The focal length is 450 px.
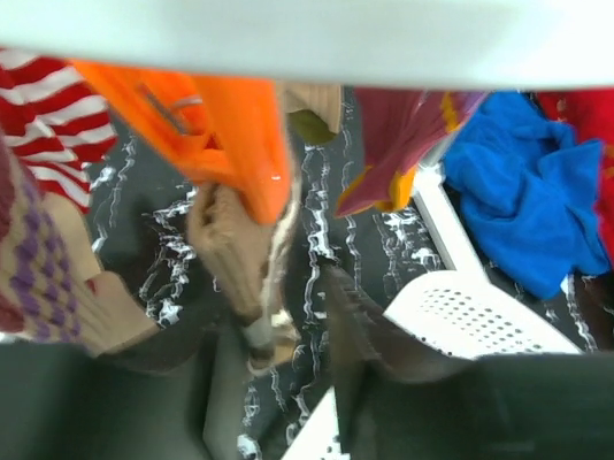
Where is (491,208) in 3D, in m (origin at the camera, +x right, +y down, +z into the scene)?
(0.232, -0.027, 0.566)

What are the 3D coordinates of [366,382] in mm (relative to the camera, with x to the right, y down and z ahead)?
(7, 18, 55)

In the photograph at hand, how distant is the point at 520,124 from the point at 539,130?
0.028 m

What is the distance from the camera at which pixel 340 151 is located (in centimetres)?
60.0

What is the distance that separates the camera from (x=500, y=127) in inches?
25.84

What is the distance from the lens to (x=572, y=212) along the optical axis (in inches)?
22.86

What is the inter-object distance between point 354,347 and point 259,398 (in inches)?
15.55

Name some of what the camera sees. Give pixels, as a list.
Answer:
- tan sock (235, 248)

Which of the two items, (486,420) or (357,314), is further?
(357,314)

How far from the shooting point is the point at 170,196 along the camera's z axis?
522mm

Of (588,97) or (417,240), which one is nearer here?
(417,240)

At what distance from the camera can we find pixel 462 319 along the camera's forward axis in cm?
49.0

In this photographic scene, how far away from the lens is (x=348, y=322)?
97 millimetres

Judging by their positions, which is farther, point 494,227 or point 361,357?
point 494,227

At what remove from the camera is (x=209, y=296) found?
1.576 ft

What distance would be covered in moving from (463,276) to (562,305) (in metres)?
0.202

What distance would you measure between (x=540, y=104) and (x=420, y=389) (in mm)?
789

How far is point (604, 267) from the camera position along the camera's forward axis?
0.585 metres
